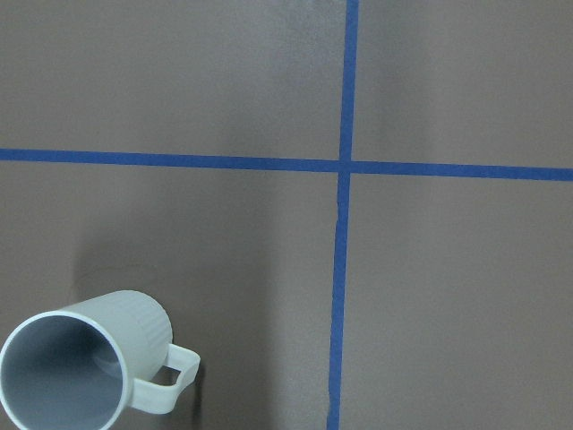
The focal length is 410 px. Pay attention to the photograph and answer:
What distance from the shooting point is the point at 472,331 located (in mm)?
335

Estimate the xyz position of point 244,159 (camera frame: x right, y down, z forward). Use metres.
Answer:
(-0.036, -0.045, 0.346)

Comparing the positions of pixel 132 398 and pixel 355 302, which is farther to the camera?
pixel 355 302

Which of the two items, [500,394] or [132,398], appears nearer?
[132,398]

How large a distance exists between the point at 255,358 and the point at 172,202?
14.8 cm

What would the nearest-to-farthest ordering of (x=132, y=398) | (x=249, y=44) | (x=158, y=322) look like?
(x=132, y=398) < (x=158, y=322) < (x=249, y=44)

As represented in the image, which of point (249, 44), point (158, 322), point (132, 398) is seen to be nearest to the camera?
point (132, 398)

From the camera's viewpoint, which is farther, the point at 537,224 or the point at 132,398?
the point at 537,224

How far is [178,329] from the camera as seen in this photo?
1.142ft

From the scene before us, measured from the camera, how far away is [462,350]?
1.101 feet

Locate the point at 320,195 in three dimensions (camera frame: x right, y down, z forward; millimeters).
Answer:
(28, -15, 342)

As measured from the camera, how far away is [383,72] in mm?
340

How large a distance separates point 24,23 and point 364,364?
410mm

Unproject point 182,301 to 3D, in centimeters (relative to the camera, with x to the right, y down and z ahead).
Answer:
(-8.9, 7.4, 34.8)

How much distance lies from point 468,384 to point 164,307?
258mm

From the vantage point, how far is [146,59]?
350mm

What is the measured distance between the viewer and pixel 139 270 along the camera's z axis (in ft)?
1.149

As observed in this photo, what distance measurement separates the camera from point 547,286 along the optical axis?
13.08 inches

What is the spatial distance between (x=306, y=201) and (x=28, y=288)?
0.250 meters

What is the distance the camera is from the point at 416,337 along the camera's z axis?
1.107 ft

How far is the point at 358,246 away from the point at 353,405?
130 millimetres

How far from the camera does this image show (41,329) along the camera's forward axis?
27.8cm
